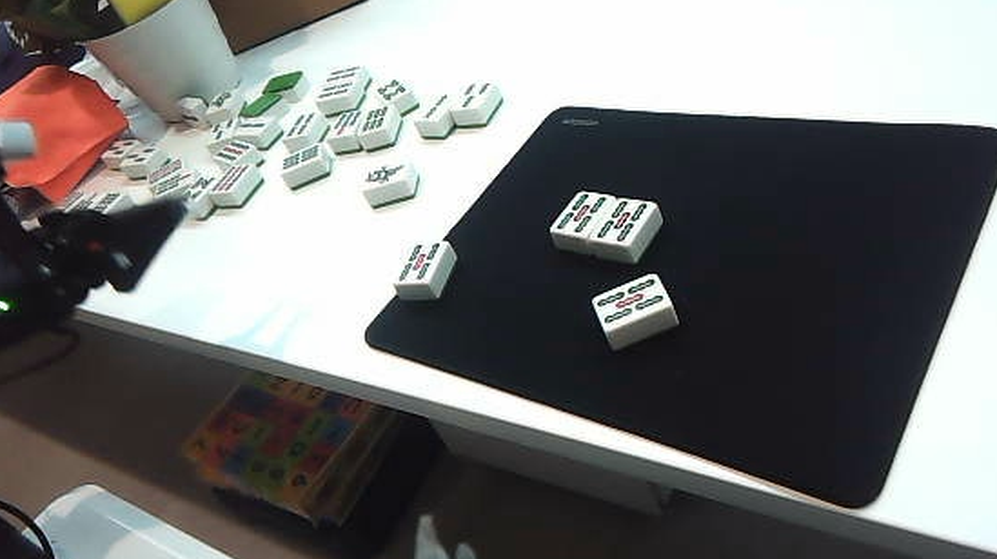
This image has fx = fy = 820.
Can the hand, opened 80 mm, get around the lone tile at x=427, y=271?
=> Yep
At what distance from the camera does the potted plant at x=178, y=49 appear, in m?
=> 1.012 m
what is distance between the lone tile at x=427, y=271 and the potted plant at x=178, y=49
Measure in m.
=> 0.604 m
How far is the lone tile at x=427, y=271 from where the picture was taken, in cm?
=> 59.7 cm
